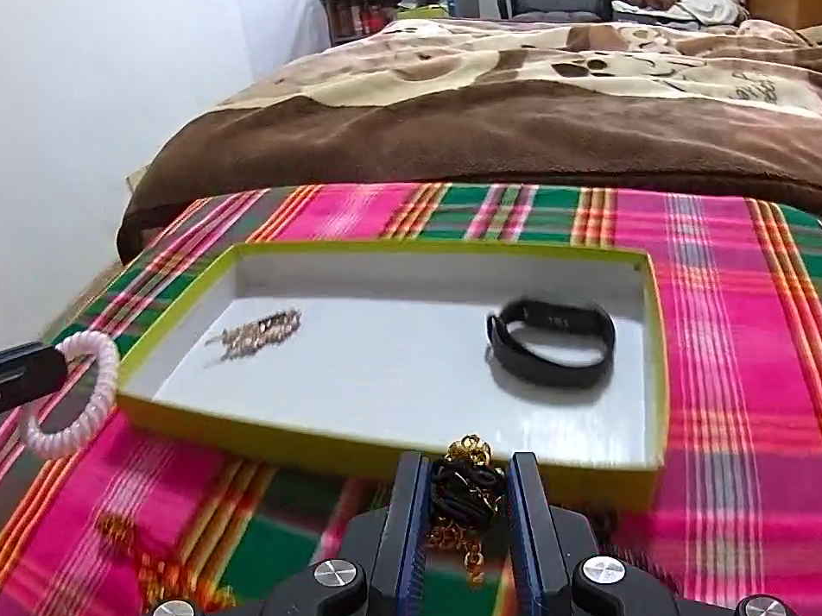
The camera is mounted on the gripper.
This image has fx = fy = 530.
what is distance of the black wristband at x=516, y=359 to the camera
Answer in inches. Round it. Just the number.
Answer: 10
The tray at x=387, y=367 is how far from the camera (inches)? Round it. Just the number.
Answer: 11
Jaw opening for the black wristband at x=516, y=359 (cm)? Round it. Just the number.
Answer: 7
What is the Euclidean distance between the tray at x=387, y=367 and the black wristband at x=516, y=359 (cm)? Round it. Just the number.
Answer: 7
